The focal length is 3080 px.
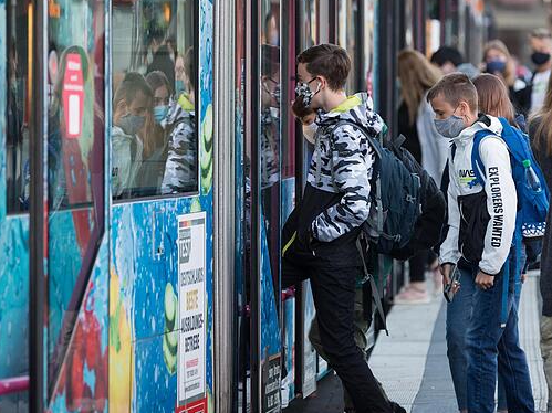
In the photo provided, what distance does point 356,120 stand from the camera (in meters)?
11.6

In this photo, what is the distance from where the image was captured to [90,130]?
9039 mm

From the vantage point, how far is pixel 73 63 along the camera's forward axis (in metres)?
8.76

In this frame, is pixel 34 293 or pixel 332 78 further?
pixel 332 78

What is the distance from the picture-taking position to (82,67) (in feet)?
29.2

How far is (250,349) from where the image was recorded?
12169mm

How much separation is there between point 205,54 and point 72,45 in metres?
2.46

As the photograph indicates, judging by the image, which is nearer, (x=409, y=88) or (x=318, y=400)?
(x=318, y=400)

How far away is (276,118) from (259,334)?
1184mm

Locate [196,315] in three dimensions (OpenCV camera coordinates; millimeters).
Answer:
(-290, 396, 11187)

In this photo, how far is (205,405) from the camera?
37.8 feet

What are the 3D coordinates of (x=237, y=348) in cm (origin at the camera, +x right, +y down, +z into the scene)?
(-15, 56, 1215)

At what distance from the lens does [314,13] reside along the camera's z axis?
575 inches

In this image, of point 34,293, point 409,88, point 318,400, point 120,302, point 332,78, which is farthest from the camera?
point 409,88

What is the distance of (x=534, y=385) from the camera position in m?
15.1

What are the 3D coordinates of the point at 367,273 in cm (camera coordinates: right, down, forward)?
(36, 26, 1191)

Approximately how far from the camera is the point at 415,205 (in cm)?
1192

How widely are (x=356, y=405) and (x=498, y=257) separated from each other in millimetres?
812

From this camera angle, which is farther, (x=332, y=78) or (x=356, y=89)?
(x=356, y=89)

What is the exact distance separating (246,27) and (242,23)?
0.08m

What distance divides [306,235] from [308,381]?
272 centimetres

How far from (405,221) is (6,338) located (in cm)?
353

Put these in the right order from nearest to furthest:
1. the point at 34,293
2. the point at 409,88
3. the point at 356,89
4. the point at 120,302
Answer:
the point at 34,293
the point at 120,302
the point at 356,89
the point at 409,88
